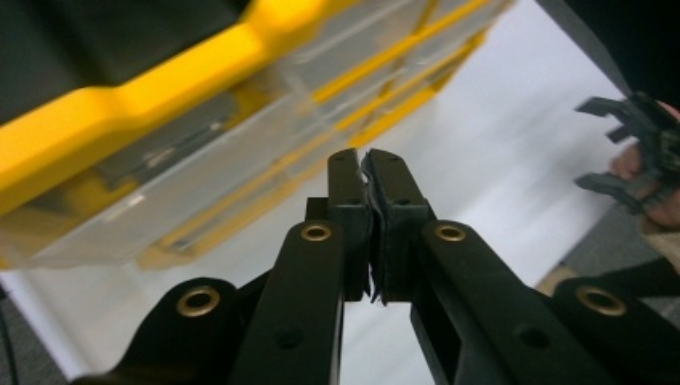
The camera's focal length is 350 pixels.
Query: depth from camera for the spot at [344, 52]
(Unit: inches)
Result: 7.9in
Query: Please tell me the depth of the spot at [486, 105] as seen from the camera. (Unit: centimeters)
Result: 50.1cm
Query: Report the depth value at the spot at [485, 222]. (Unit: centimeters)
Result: 46.2cm
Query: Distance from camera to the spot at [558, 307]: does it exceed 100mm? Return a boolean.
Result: False
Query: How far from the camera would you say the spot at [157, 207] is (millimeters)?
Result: 155mm
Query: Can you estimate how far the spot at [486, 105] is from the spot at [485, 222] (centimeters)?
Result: 17.1cm
